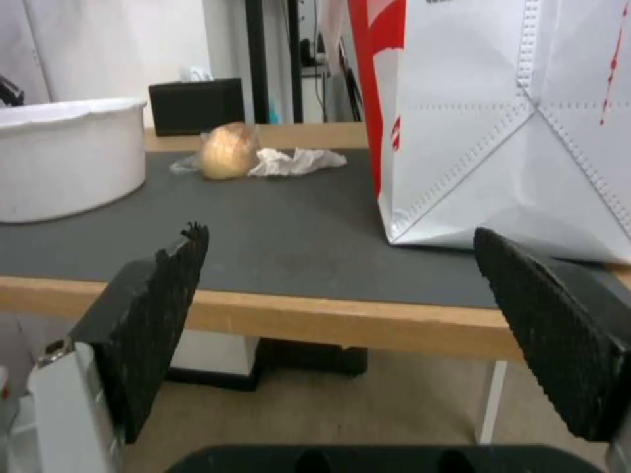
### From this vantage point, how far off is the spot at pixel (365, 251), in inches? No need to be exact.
The camera is 12 in from the spot at pixel (365, 251).

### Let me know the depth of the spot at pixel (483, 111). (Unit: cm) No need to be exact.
Close to 25 cm.

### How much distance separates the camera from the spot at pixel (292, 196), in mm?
About 424 mm from the camera.

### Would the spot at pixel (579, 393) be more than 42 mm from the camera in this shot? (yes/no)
Yes

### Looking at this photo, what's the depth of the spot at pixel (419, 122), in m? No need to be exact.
It's roughly 0.27 m from the lens.

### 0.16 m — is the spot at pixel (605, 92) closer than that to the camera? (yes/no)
No

